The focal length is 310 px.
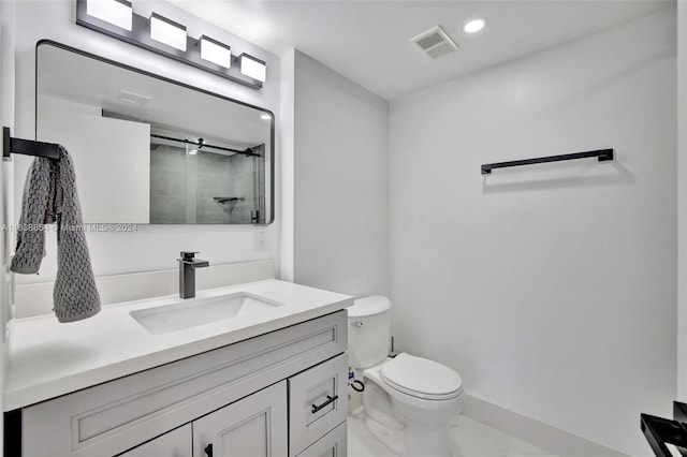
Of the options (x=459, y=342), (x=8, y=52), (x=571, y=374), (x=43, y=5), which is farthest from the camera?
(x=459, y=342)

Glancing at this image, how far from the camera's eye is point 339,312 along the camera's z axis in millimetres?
1242

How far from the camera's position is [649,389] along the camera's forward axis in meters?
1.43

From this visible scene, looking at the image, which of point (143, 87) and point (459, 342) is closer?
point (143, 87)

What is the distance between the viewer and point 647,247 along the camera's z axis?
57.1 inches

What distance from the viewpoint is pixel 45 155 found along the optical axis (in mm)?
659

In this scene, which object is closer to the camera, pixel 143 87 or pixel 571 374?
pixel 143 87

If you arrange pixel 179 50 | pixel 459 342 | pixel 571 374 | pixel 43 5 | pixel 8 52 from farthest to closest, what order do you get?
pixel 459 342 > pixel 571 374 > pixel 179 50 > pixel 43 5 > pixel 8 52

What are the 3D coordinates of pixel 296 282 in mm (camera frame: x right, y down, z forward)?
(-256, 297, 1684)

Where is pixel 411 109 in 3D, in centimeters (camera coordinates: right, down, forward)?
(50, -87, 226)

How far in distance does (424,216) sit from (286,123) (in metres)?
1.13

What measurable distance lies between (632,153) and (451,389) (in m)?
1.44

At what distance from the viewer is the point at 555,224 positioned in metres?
1.69

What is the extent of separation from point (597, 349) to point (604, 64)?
1449 mm

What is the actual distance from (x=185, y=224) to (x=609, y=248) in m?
2.05

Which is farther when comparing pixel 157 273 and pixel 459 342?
pixel 459 342

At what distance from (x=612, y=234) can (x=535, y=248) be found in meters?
0.34

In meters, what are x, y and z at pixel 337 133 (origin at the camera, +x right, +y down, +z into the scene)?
(-0.04, -0.61, 1.96)

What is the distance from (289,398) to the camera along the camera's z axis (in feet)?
3.34

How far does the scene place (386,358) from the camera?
1.93 meters

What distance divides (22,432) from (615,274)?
219 cm

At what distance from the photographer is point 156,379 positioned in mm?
742

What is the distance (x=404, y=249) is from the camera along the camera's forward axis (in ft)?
7.59
